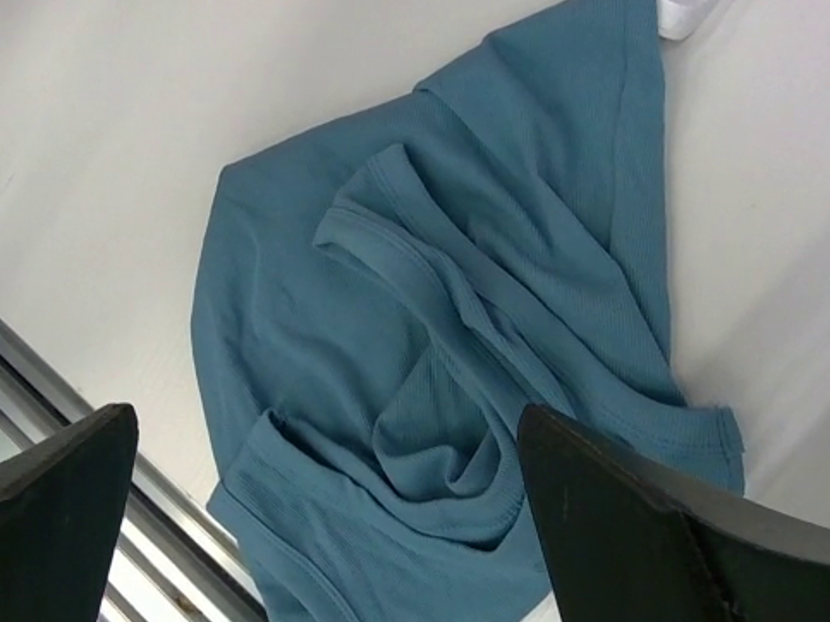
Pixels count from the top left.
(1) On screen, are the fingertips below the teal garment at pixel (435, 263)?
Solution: Yes.
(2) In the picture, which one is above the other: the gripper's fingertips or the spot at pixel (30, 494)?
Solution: The gripper's fingertips.
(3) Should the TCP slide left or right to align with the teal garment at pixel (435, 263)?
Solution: Right.
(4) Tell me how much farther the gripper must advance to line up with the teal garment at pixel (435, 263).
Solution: 0.138 m.
